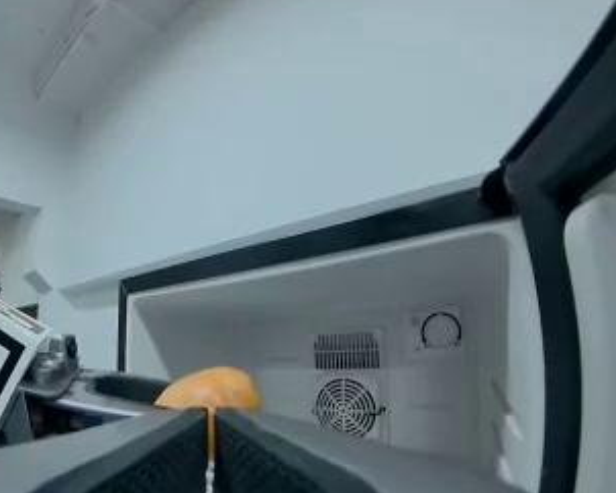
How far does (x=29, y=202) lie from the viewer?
1637 millimetres

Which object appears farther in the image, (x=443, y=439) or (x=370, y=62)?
(x=370, y=62)

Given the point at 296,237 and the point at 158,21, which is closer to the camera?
the point at 296,237

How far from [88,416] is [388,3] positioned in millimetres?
1446

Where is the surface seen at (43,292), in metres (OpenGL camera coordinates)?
(-1.893, -0.334, -1.684)

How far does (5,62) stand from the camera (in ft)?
5.121

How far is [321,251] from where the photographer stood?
0.751 feet

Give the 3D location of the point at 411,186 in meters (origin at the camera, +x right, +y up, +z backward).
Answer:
(0.295, 0.168, -0.903)

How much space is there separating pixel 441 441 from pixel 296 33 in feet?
4.676

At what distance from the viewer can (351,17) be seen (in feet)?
3.616

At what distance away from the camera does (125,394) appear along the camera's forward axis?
21.0 centimetres

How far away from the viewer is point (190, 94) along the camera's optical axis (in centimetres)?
142.1

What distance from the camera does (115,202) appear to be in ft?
5.002

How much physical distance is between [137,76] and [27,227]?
1528 mm

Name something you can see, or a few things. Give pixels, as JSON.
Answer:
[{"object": "orange", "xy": [207, 392]}]

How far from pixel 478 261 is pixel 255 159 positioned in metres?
1.037

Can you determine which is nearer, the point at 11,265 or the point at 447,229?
the point at 447,229

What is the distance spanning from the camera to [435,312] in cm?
38.1
